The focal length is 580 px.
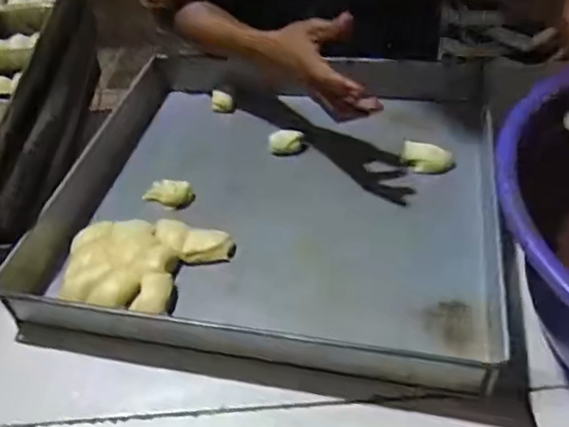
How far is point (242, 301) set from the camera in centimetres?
59.3

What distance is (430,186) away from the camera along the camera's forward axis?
671 millimetres

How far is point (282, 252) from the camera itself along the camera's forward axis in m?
0.630

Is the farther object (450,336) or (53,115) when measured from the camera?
(53,115)

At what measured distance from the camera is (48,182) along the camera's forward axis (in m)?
0.660

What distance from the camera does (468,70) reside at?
0.757 meters

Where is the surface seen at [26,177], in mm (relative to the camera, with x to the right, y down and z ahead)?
(-288, -41, 631)

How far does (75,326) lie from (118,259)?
8.4cm

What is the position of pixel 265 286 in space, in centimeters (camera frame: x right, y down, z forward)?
(-2.0, 7.6, 60.4)

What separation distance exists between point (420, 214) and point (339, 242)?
0.311 feet

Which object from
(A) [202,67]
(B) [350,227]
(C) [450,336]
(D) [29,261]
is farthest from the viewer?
(A) [202,67]

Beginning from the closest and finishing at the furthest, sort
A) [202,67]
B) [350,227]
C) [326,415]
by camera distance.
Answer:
[326,415] → [350,227] → [202,67]

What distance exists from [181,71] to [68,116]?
193mm

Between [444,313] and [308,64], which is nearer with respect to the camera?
[444,313]

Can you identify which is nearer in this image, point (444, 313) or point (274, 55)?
point (444, 313)

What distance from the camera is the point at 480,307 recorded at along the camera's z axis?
21.53 inches

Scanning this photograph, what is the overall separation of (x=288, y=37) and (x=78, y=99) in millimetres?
287

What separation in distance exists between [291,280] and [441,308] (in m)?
0.152

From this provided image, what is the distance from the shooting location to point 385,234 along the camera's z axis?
0.636 meters

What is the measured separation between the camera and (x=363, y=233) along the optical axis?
64.0 cm

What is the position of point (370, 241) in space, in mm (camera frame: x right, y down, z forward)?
(94, 30, 632)

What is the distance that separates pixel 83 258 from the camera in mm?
606

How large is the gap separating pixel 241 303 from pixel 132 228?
15.2cm
